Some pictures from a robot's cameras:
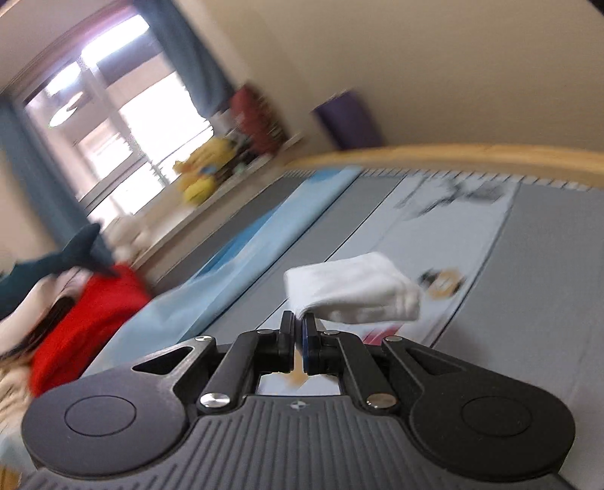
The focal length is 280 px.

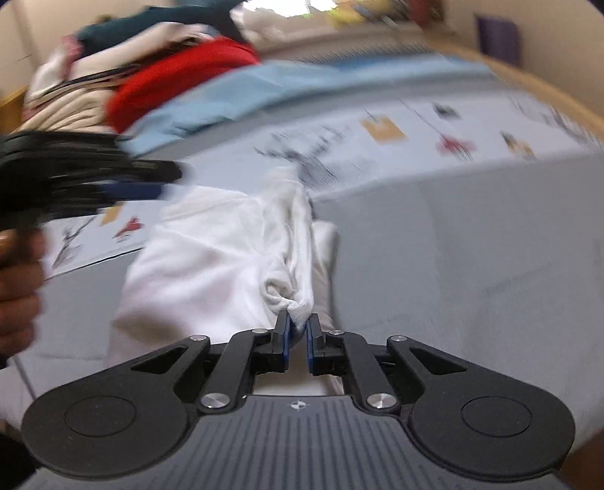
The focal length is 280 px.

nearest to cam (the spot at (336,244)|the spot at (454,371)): spot at (454,371)
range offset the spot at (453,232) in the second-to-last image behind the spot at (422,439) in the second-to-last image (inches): 16.0
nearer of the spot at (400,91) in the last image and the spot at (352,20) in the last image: spot at (400,91) in the last image
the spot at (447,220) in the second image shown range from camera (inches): 12.1
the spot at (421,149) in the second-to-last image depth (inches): 26.1
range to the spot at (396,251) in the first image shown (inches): 19.7
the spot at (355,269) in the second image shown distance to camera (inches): 11.6
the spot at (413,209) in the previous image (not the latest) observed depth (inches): 22.3
